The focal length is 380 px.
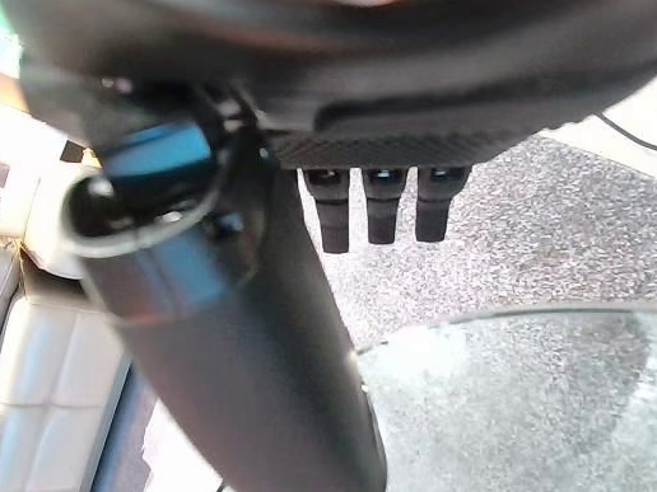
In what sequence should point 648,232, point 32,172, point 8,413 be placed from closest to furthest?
1. point 648,232
2. point 8,413
3. point 32,172

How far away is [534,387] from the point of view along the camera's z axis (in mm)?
358

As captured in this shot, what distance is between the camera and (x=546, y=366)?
0.355 m

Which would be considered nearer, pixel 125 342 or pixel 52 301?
pixel 125 342

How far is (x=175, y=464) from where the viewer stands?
76.3 centimetres

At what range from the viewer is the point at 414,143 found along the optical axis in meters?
0.066

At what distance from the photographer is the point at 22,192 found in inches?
38.80

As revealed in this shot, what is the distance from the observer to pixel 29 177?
1.000 m

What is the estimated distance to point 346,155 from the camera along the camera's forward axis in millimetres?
71

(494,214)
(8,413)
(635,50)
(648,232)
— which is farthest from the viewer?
(8,413)

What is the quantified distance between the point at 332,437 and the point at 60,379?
1.013 metres

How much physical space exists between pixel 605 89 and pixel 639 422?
36.6 cm

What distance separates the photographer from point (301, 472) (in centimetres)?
7.6

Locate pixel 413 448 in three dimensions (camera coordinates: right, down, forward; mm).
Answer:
(99, 237, 428)

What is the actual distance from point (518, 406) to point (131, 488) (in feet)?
2.902

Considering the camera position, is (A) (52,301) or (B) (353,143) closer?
(B) (353,143)

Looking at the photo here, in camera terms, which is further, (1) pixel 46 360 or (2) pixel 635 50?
(1) pixel 46 360

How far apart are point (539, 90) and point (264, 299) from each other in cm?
4.9

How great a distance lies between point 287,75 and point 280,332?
3.8cm

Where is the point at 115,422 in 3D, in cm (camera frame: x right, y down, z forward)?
(-54.2, 45.1, 96.9)

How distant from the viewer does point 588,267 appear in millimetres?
352

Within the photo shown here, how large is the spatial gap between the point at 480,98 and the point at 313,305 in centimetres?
4.2

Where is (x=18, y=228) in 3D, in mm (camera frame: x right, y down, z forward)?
(-737, -40, 951)
